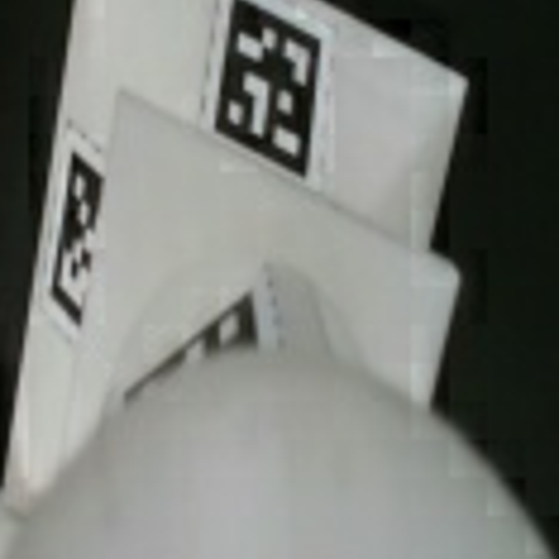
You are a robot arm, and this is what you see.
1. Camera distance of the spot at (40,59) in cm? Round it.
17 cm or so.
2. Camera distance of the spot at (379,293) in cm? Round it.
12 cm or so.
3. Camera distance of the spot at (26,54) in cm? Round it.
17 cm or so.
4. Camera distance of the spot at (537,413) in cm? Round it.
19 cm or so.
5. Camera distance of the spot at (494,179) in cm? Round it.
18 cm or so.
6. Camera distance of the spot at (45,327) in cm? Round it.
17 cm or so.
